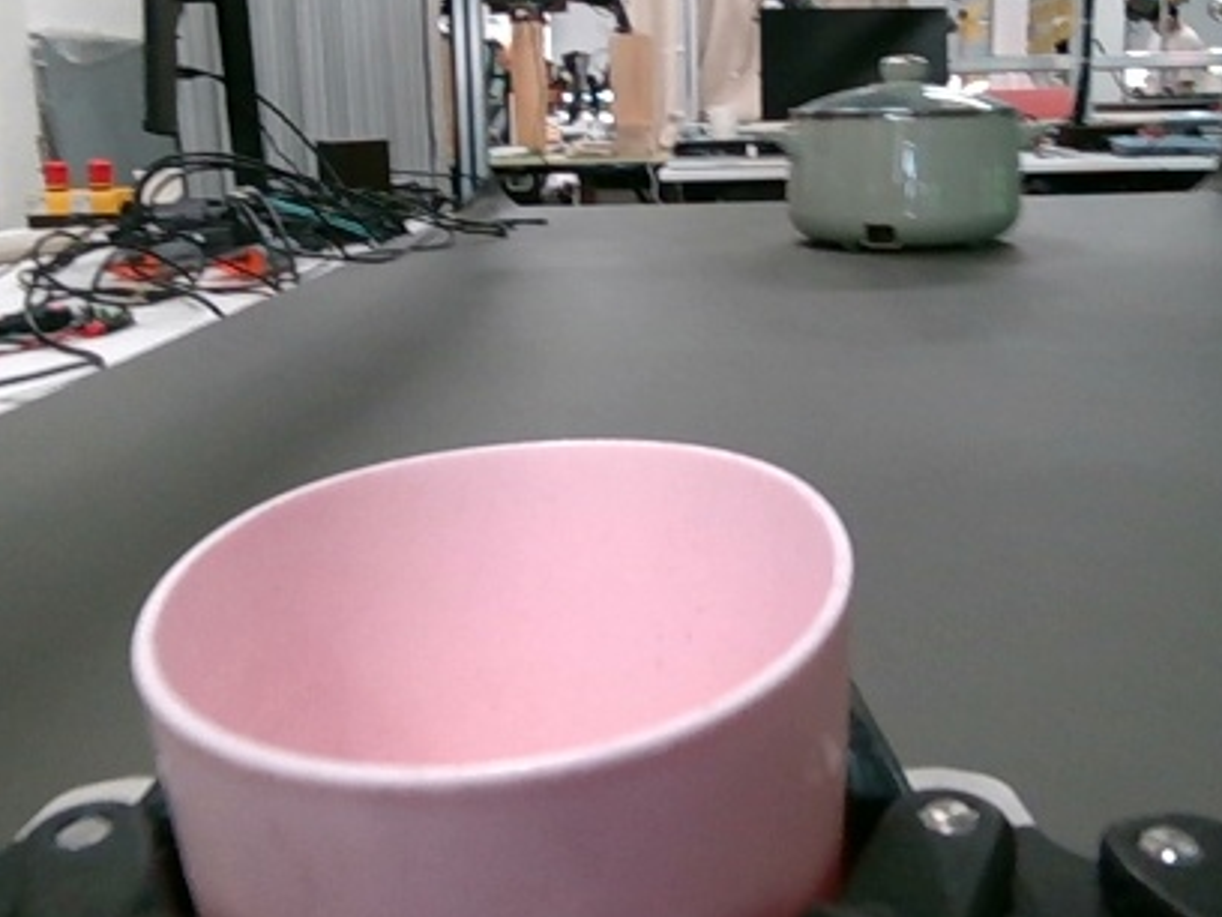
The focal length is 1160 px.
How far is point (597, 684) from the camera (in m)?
0.147
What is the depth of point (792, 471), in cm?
49.2
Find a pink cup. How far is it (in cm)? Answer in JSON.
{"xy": [495, 708], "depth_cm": 14.5}
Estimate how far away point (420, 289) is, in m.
1.034
